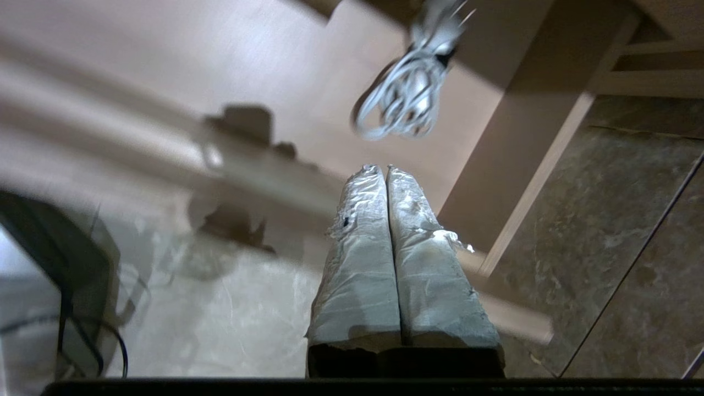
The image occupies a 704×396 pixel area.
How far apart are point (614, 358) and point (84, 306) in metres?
0.65

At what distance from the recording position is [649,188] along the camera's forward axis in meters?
0.36

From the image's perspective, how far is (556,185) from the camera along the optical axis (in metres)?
0.48

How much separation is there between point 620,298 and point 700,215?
0.10m

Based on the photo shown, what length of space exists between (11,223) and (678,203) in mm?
708

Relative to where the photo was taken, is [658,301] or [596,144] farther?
[596,144]

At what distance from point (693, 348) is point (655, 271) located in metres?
0.07

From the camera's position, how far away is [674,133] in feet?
1.18

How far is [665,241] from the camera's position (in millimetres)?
336

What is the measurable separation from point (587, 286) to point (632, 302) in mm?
50

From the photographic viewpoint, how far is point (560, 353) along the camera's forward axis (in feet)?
1.30

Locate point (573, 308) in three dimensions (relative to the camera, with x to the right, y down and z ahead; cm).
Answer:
(25.4, 13.1, 40.1)

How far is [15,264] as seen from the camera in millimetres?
404

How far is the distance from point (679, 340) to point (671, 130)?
0.684 feet

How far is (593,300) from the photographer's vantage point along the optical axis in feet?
1.25

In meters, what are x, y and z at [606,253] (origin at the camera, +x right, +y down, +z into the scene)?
(0.282, 0.065, 0.386)

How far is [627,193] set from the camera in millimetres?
385

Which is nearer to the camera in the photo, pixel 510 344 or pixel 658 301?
pixel 658 301

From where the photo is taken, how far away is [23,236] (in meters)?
0.41

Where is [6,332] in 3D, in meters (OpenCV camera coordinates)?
(-0.414, 0.165, 0.417)
